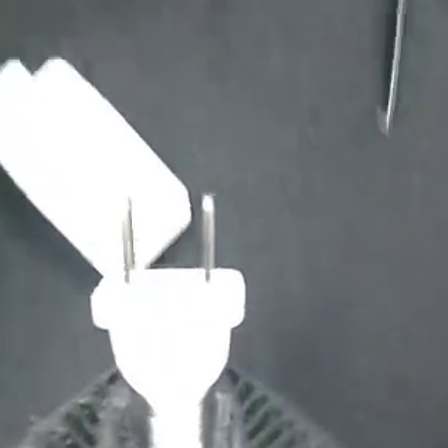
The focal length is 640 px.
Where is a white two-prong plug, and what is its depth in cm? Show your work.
Location: (170, 319)
Edge pixels: (114, 358), (244, 308)
Apparent size = √((244 − 114)² + (358 − 308)²) = 139 px
Actual size ≈ 2.5 cm
Distance = focal length × actual size ÷ apparent size = 640 × 2.5 ÷ 139 = 11.5 cm
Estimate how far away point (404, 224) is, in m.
0.21
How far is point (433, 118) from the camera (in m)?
0.21
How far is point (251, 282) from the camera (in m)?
0.20
